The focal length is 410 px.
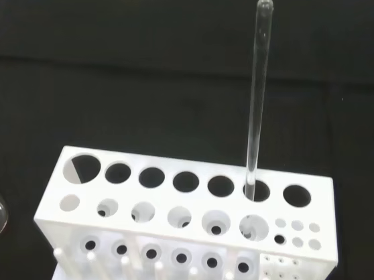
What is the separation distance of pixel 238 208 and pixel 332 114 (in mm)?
234

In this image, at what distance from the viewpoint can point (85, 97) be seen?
50.8 centimetres

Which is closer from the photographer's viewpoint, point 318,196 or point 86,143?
point 318,196

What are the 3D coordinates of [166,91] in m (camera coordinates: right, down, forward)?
(-0.027, -0.061, 0.514)

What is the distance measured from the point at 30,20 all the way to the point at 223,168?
1.377 feet

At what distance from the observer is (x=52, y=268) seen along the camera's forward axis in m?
0.378

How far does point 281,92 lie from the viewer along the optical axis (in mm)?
510

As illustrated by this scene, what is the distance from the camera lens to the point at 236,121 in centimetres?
48.3

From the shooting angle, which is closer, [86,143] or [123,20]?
[86,143]

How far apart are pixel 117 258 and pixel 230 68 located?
0.287 meters

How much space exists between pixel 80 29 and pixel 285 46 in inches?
11.37

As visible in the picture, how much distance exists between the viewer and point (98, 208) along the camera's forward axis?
32.3 centimetres

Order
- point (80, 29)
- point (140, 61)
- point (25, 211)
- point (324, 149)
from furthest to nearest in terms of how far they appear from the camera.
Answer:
point (80, 29) → point (140, 61) → point (324, 149) → point (25, 211)

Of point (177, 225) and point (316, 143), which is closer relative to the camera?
point (177, 225)

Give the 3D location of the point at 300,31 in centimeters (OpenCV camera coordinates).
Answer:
(15.9, -15.2, 58.1)

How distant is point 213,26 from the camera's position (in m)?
0.592

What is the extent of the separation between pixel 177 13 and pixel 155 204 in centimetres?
37.8

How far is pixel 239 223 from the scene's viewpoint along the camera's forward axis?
0.308 metres

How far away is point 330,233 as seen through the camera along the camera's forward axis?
30.2cm

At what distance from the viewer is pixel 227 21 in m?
0.598

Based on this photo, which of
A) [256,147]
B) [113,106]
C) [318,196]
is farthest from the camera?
[113,106]

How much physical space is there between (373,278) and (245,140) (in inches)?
7.33

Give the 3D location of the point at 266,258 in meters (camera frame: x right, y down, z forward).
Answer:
(0.070, 0.106, 0.364)
